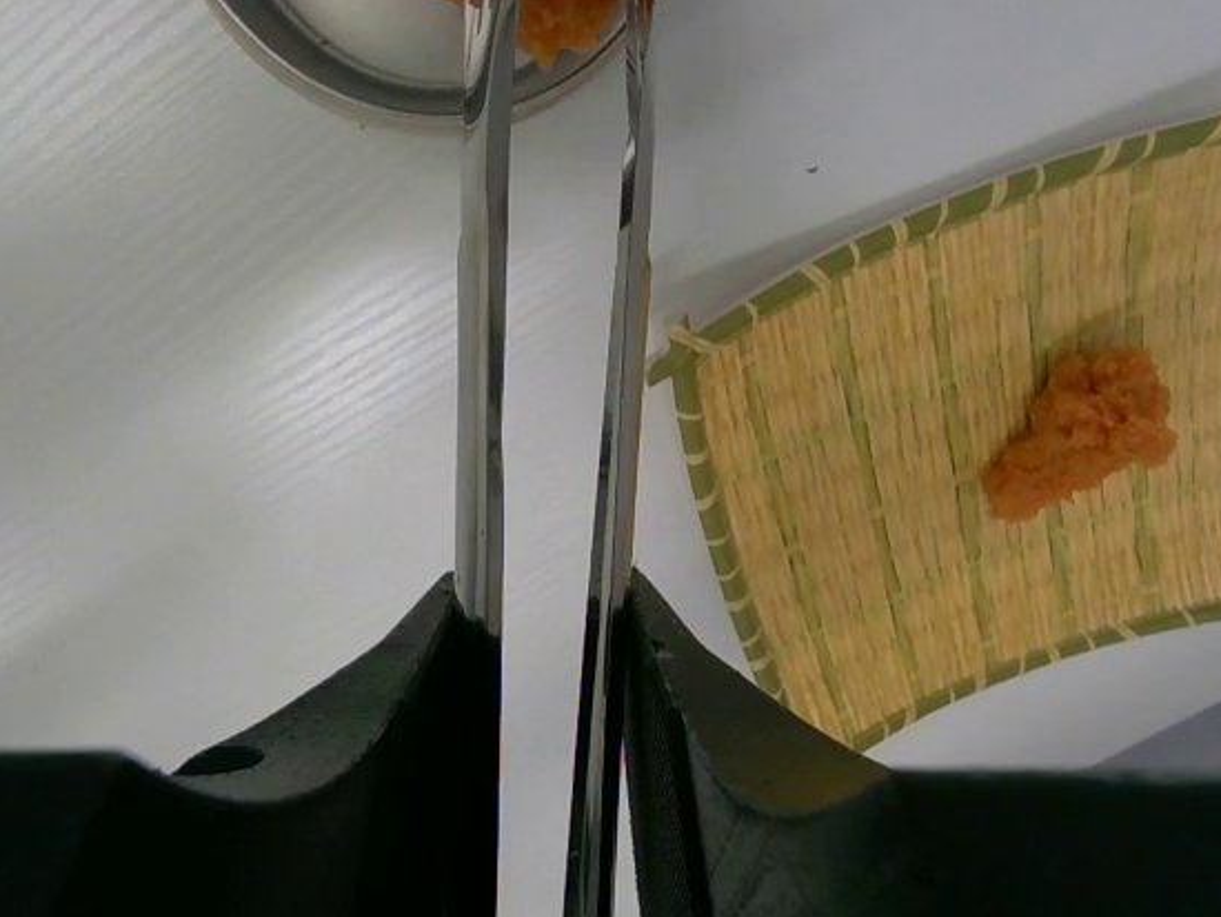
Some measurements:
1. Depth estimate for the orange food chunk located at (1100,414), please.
approximately 28 centimetres
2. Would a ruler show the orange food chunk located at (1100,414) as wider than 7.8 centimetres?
no
